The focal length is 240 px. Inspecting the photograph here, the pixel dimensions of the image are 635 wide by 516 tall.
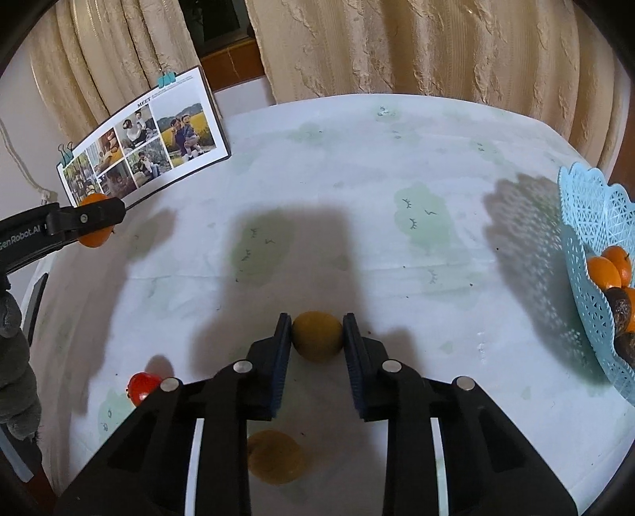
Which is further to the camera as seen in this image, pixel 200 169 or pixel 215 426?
pixel 200 169

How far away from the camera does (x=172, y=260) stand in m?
0.19

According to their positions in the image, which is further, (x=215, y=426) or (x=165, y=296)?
(x=165, y=296)

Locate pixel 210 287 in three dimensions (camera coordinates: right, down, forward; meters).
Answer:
(-0.074, 0.019, 0.163)

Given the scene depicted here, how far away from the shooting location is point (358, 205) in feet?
0.61

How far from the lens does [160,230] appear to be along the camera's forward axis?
0.22m

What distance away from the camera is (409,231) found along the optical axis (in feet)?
0.53

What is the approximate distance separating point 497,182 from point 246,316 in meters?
0.24

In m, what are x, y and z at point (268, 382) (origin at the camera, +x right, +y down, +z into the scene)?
(-0.015, 0.041, 0.074)

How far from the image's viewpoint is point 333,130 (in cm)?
27.9

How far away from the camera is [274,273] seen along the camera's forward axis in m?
0.16

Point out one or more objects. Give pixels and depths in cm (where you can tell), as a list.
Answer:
- small red fruit (141,387): 10.1 cm
- small dull-yellow round fruit (318,336): 11.0 cm
- blue lattice basket (587,222)
- white cloth (397,159): 21.7 cm

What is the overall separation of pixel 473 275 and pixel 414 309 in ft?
0.16

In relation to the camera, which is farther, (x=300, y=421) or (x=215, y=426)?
(x=300, y=421)

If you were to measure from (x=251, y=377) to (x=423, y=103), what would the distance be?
0.39 m

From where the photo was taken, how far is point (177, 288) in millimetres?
168

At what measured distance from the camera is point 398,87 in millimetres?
474

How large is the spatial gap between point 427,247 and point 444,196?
60mm
